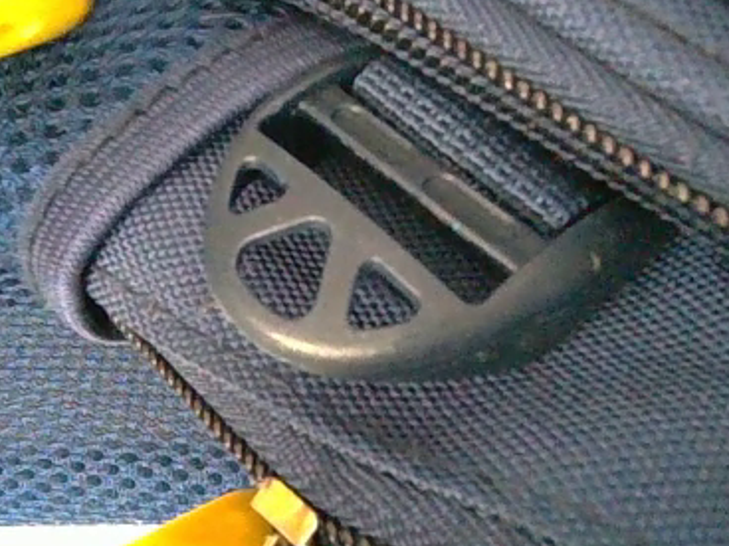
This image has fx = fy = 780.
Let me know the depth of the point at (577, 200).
Approximately 3.2 inches

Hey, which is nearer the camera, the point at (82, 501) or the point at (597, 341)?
The point at (597, 341)

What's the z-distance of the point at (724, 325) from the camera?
Approximately 3.2 inches

